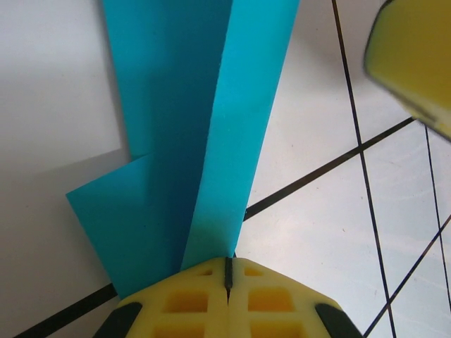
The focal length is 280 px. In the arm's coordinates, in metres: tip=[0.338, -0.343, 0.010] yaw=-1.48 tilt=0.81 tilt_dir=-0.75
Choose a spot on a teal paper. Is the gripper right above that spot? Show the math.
Teal paper: at (137, 213)
Where the gripper would land: (221, 269)
Error right in the picture ≈ -0.032 m
Error up in the picture ≈ 0.022 m
Picture right, in the arm's axes = (cos(yaw), sin(yaw)) = (cos(-1.48), sin(-1.48)) = (0.091, -0.996)
Picture up, in the arm's axes = (-sin(yaw), cos(yaw)) = (0.996, 0.091)
Move = error right * picture right + error up * picture up = -0.032 * (0.091, -0.996) + 0.022 * (0.996, 0.091) = (0.019, 0.034) m
New position = tip + move = (0.338, -0.343) + (0.019, 0.034) = (0.357, -0.309) m
Length of the move = sqrt(0.019^2 + 0.034^2) = 0.039 m
Lined up (within 0.02 m)? 0.039 >= 0.02, so no
